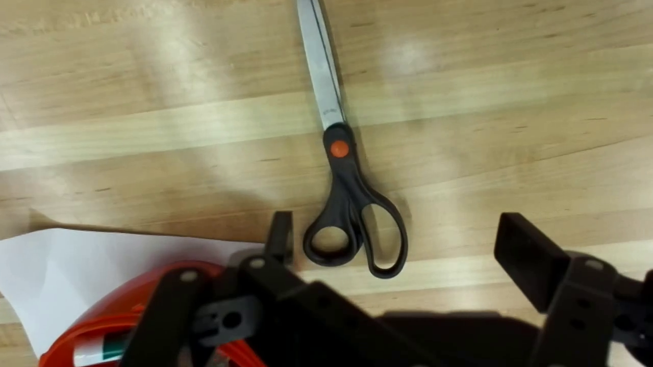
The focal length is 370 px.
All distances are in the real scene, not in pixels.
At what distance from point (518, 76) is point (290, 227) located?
0.547ft

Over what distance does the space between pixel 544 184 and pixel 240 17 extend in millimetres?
214

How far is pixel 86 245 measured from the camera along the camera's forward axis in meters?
0.28

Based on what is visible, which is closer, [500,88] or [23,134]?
[500,88]

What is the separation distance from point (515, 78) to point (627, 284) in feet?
0.46

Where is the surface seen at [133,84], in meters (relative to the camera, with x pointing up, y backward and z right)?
(0.061, -0.227, -0.118)

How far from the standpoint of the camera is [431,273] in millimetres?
276

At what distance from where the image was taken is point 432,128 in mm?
231

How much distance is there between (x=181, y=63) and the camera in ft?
0.72

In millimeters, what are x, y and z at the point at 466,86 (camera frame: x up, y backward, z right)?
(57, -220, 82)

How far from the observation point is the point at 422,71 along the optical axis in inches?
8.56

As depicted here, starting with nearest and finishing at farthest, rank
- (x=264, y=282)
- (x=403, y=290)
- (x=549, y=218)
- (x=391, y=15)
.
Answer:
(x=264, y=282), (x=391, y=15), (x=549, y=218), (x=403, y=290)

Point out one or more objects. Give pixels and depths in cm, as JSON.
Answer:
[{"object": "scissors", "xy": [339, 149], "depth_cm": 22.4}, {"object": "slick-looking blades", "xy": [324, 71], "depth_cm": 21.1}]

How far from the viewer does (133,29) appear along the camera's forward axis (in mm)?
214

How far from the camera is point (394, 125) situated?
0.758 ft

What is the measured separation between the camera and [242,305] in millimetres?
111

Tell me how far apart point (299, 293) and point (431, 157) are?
0.17m

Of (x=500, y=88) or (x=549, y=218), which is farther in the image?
(x=549, y=218)
